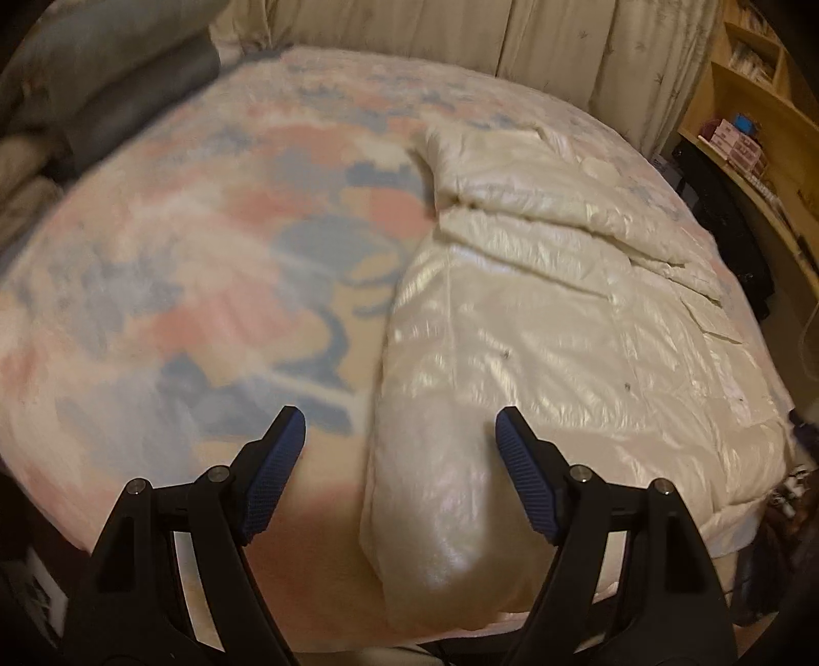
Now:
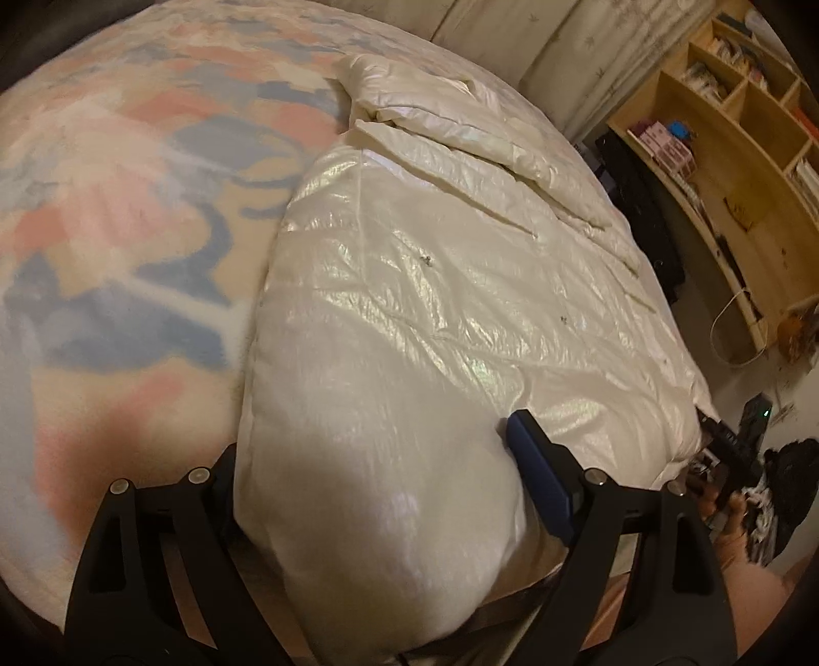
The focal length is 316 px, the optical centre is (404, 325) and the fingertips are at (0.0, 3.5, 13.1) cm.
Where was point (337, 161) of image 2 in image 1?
[429, 263]
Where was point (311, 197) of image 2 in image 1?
[411, 304]
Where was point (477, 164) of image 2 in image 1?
[555, 232]
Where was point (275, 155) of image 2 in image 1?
[374, 253]
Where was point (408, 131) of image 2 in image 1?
[488, 211]
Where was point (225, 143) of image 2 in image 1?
[329, 244]
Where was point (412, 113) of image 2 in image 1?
[489, 195]
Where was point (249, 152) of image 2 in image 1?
[351, 252]
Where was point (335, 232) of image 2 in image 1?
[431, 341]
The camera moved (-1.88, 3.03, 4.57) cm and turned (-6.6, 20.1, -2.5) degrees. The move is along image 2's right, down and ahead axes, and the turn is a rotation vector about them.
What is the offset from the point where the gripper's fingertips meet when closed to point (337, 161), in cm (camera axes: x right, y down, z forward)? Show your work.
Same point in image 1: (429, 263)
Lens distortion: too large to triangulate
Estimated depth ≈ 18.0 cm
Right of the camera ≈ -4.3 cm
Down from the camera ≈ -10.6 cm
Offset = (right, down, depth) - fingertips = (-4.3, -10.6, 18.0) - (0.0, 3.5, 13.1) = (-4.3, -14.1, 4.9) cm
Is that point where the fingertips would close? no
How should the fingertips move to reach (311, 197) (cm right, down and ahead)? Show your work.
Same point in image 1: (411, 304)
Lens distortion: too large to triangulate
Estimated depth ≈ 15.3 cm
Right of the camera ≈ -4.9 cm
Down from the camera ≈ -6.8 cm
Offset = (right, down, depth) - fingertips = (-4.9, -6.8, 15.3) - (0.0, 3.5, 13.1) = (-4.9, -10.3, 2.2) cm
Is that point where the fingertips would close? no
